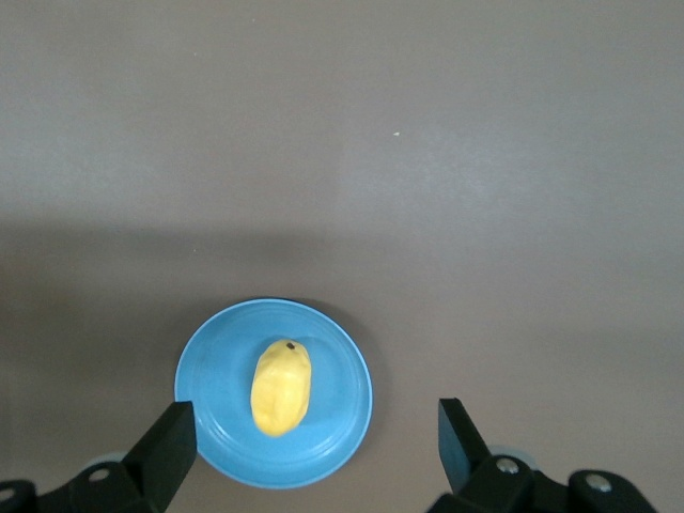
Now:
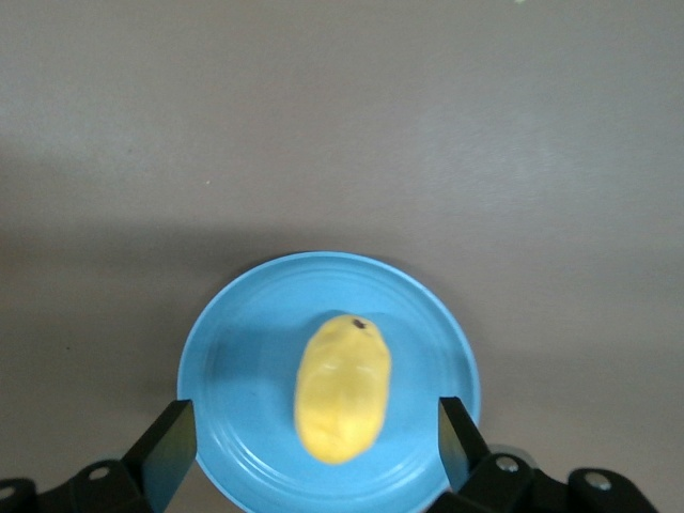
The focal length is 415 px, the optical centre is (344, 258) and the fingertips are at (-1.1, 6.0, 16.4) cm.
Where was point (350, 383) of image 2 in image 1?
[282, 385]
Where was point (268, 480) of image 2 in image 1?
[229, 446]
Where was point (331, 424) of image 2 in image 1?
[271, 411]
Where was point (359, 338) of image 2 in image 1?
[290, 355]
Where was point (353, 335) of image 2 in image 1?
[286, 353]
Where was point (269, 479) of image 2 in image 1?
[230, 445]
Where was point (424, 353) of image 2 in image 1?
[339, 363]
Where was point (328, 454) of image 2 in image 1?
[269, 430]
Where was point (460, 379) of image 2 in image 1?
[362, 382]
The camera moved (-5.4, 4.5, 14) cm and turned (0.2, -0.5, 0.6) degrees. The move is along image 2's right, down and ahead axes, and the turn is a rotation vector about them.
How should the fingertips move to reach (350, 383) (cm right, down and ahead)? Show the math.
In image 1: (282, 385)
Lens distortion: small
Corrected for the turn = (282, 385) rotated by (-0.2, 0.5, -0.6) degrees = (287, 387)
Disparity in x = 287 - 350 = -63 px
Pixels from centre = 287 - 344 = -57 px
Depth = (focal length * move right - pixels from centre * move ahead) / disparity = (415 * (-5.4) - (-57) * 14) / (-63) = (-2241 - (-798)) / (-63) = -1443 / (-63) = 22.9 cm
Right of the camera = (x - centre x) * depth / focal length = (350 - 344) * 22.9 / 415 = 0.3 cm
Down from the camera = (y - centre y) * depth / focal length = (383 - 258) * 22.9 / 415 = 6.9 cm
From the fingertips = (right, down, depth) - fingertips = (0.3, 6.9, 22.9) - (-1.1, 6.0, 16.4) = (1.4, 0.9, 6.5) cm
Between the fingers? no
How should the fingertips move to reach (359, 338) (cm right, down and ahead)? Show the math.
In image 1: (290, 355)
Lens distortion: small
Corrected for the turn = (290, 355) rotated by (-0.2, 0.5, -0.6) degrees = (295, 357)
Disparity in x = 295 - 359 = -64 px
Pixels from centre = 295 - 344 = -49 px
Depth = (focal length * move right - pixels from centre * move ahead) / disparity = (415 * (-5.4) - (-49) * 14) / (-64) = (-2241 - (-686)) / (-64) = -1555 / (-64) = 24.3 cm
Right of the camera = (x - centre x) * depth / focal length = (359 - 344) * 24.3 / 415 = 0.9 cm
Down from the camera = (y - centre y) * depth / focal length = (338 - 258) * 24.3 / 415 = 4.7 cm
From the fingertips = (right, down, depth) - fingertips = (0.9, 4.7, 24.3) - (-1.1, 6.0, 16.4) = (2.0, -1.3, 7.9) cm
Between the fingers? no
